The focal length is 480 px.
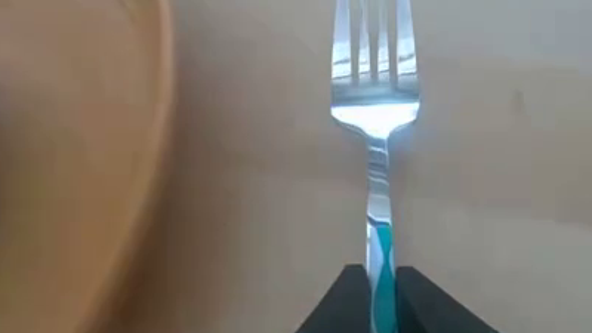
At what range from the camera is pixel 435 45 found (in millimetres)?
159

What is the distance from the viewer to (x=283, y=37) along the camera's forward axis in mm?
174

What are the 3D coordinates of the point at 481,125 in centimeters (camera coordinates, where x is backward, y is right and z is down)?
(-14.2, 5.6, -1.3)

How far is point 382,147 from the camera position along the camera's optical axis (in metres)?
0.141

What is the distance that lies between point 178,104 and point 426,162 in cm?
8.7

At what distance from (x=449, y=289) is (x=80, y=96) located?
13.6cm

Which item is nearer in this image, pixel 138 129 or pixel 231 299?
pixel 231 299

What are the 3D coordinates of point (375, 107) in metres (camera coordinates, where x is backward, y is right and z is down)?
(-0.143, 0.024, -0.017)

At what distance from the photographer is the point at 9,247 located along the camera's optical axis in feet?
0.501

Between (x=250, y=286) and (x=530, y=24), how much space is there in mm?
121

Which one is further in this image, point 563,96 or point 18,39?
point 18,39

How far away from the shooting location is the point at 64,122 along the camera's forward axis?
17.0cm

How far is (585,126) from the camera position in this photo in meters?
0.134

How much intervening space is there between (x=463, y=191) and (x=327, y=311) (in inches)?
2.98

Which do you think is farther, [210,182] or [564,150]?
[210,182]

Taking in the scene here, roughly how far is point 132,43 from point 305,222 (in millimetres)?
89

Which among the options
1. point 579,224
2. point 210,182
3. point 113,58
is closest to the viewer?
point 579,224

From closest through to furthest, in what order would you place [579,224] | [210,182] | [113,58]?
1. [579,224]
2. [210,182]
3. [113,58]

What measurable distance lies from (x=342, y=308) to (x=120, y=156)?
4.22 inches

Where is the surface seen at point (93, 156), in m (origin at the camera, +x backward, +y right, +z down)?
(-0.161, -0.064, -0.003)

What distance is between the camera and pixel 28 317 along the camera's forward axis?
140 millimetres

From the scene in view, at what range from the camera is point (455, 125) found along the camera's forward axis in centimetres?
14.4

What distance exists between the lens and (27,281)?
0.146 m
